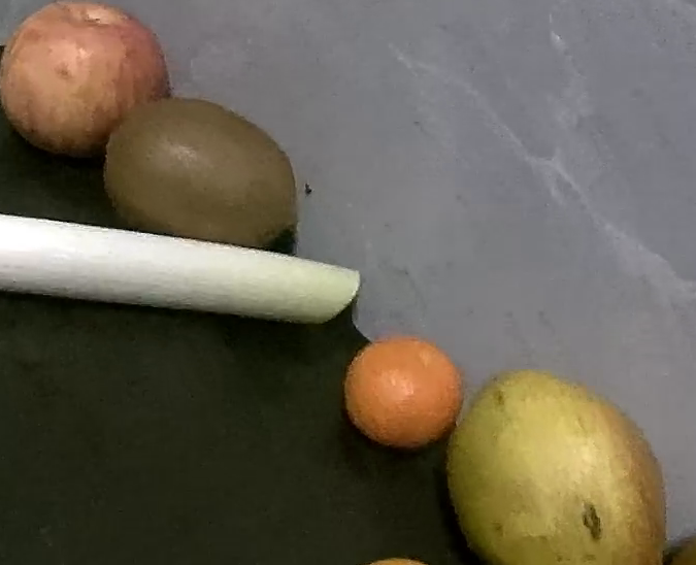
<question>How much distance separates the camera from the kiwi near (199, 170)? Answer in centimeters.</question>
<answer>approximately 23.0 centimeters</answer>
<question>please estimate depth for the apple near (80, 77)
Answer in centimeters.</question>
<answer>approximately 25.5 centimeters</answer>
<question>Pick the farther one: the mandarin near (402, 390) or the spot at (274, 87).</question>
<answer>the spot at (274, 87)</answer>
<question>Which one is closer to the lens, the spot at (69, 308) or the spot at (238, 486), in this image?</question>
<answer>the spot at (238, 486)</answer>
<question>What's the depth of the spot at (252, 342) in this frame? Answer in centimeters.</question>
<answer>approximately 23.4 centimeters</answer>
